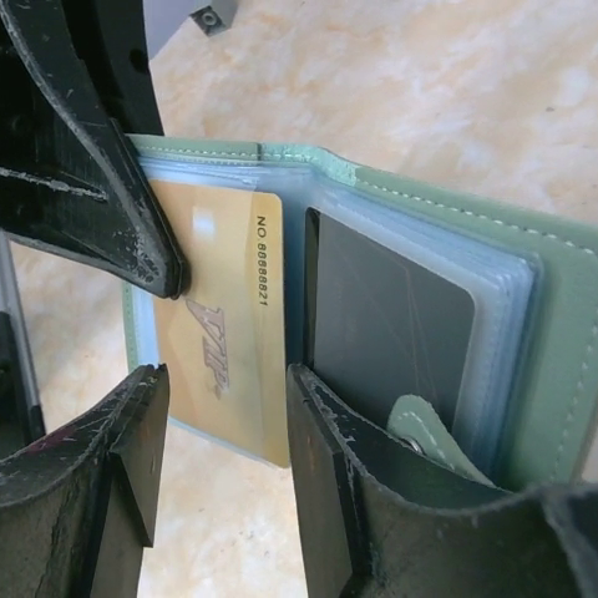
**Which is horizontally closer to the image's left edge, the thin credit card seen at (390, 314) or the tan credit card seen at (221, 324)?**
the tan credit card

**Does the card holder seen at (543, 461) appear somewhere other than right of the photo's centre?**
no

**After exchanging the two side halves of this picture, would the left half contain the thin credit card seen at (390, 314)?**
yes

**With 12 o'clock as straight ahead, which is closer to the direction of the card holder seen at (543, 461) for a viewer in front of the camera looking back at it: 3 o'clock or 9 o'clock?**
9 o'clock

